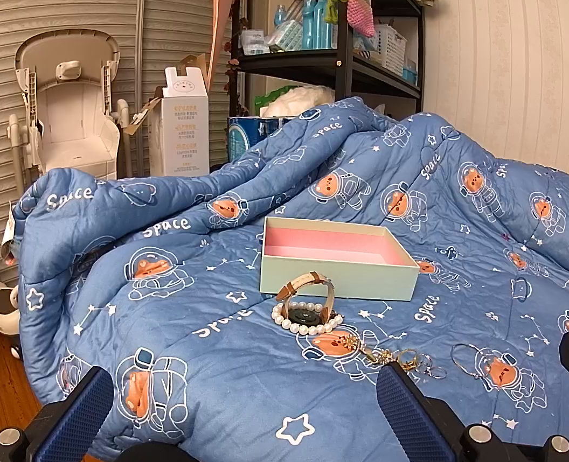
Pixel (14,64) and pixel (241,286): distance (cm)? 141.8 cm
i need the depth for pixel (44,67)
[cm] 96.8 cm
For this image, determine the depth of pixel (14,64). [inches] 35.7 in
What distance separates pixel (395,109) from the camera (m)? 1.540 m
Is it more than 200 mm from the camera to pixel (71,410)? no
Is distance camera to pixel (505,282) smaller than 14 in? no
